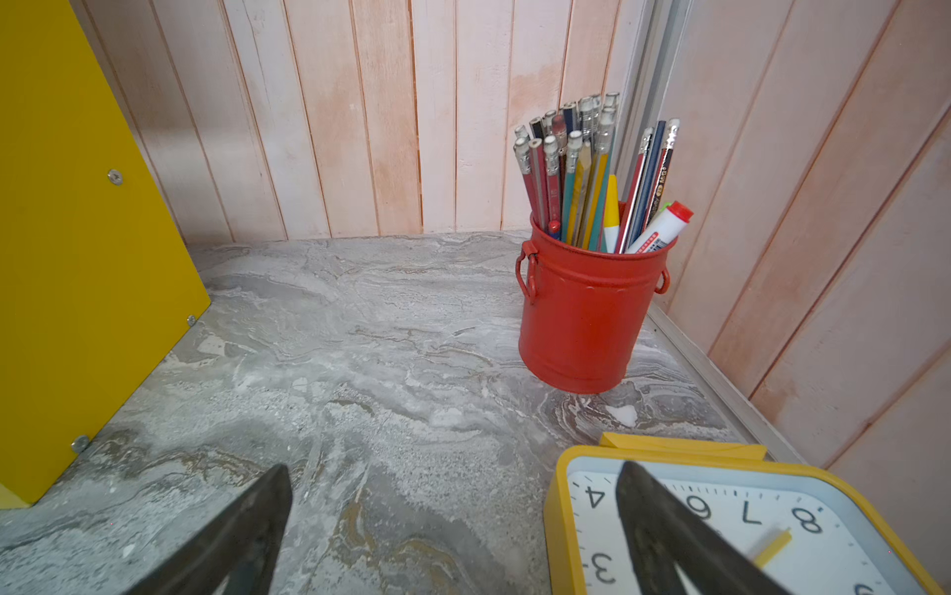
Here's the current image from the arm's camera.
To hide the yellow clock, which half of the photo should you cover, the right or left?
Right.
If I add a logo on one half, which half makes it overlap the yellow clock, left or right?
Right.
